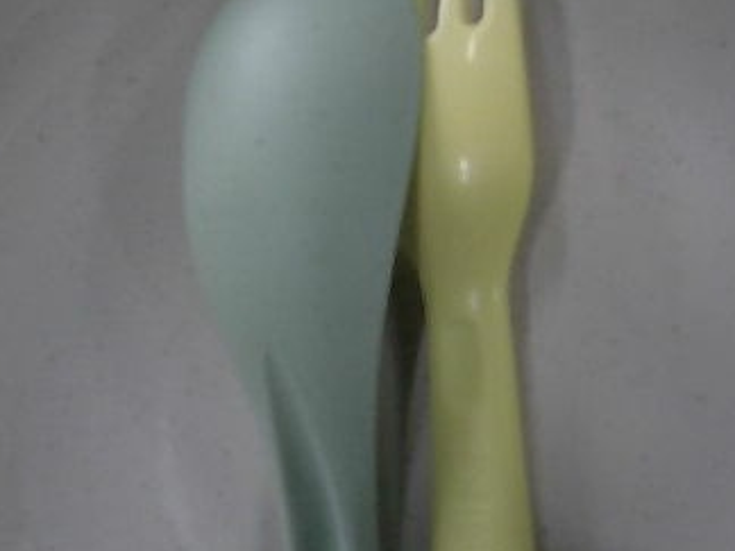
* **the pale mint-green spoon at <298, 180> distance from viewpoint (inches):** 5.8
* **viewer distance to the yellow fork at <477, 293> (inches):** 6.0
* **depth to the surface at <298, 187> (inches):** 5.8
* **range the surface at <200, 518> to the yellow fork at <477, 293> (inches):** 2.2
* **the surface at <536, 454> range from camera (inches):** 6.4
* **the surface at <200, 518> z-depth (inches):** 6.6
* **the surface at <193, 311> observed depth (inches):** 6.5
